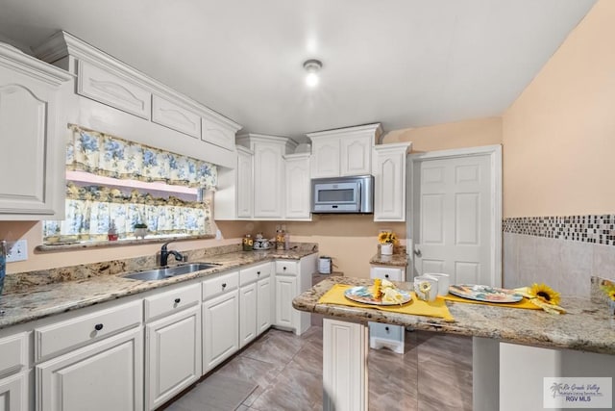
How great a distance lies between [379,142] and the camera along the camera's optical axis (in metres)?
3.15

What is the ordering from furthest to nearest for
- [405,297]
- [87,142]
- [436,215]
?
1. [436,215]
2. [87,142]
3. [405,297]

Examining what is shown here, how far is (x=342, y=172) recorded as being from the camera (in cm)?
299

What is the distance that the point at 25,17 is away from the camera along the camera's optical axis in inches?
53.8

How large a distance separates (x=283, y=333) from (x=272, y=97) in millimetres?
2416

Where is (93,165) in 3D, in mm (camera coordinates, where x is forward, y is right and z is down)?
(1814, -1470, -277)

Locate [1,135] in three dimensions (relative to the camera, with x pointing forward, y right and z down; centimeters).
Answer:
(124, -144, -33)

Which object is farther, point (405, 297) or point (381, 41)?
point (381, 41)

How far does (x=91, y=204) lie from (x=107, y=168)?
29cm

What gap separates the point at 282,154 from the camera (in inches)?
131

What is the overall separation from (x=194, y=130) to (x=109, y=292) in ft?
4.81

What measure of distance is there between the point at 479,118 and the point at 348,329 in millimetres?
2733

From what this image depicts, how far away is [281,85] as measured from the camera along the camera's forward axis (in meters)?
2.07

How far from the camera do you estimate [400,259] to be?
108 inches

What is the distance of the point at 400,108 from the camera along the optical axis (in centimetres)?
251

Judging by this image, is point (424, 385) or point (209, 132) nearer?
point (424, 385)

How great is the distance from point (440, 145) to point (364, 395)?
8.69 feet

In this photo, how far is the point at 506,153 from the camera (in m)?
2.57

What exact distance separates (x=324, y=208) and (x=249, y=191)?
36.2 inches

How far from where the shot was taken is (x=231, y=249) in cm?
318

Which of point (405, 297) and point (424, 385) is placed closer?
point (405, 297)

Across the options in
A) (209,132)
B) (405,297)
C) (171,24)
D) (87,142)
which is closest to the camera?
(405,297)

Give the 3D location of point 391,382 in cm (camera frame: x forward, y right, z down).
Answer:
(208, 66, 139)
